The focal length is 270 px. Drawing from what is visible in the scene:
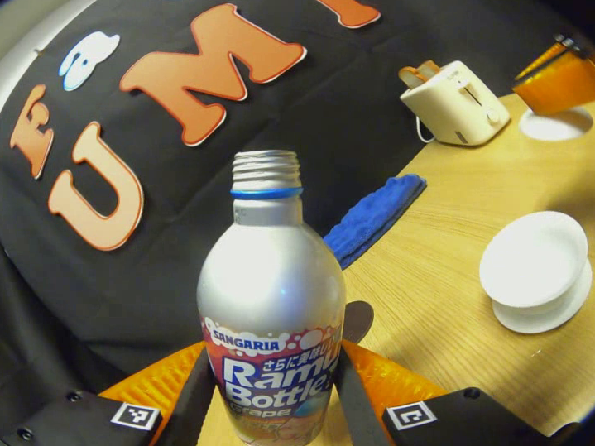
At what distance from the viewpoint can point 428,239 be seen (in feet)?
1.112

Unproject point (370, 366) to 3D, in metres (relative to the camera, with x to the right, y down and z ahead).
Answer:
(0.037, 0.076, 0.105)

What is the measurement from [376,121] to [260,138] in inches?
10.78

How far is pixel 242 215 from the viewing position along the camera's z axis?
98 millimetres

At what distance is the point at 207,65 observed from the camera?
0.440 m

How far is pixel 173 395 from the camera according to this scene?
75 millimetres

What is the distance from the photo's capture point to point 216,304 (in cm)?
9.0

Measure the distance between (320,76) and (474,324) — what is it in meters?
0.579

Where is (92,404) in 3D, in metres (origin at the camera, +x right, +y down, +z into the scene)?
(-0.068, 0.071, 0.048)

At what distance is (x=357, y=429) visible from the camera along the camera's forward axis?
71 mm

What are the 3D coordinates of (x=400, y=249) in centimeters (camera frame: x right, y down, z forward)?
(15.5, 4.3, 37.2)

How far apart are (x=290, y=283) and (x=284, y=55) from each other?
589mm

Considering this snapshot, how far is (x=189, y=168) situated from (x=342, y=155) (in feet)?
1.042

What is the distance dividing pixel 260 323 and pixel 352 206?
1.692 ft

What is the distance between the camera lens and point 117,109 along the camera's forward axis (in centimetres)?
42.4

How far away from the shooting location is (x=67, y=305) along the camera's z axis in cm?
46.2

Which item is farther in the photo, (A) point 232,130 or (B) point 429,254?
(A) point 232,130

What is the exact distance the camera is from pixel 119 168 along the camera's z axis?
0.447 metres

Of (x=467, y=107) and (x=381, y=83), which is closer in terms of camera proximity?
(x=467, y=107)

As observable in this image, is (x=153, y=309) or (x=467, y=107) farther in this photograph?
(x=153, y=309)

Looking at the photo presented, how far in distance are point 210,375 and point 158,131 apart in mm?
507
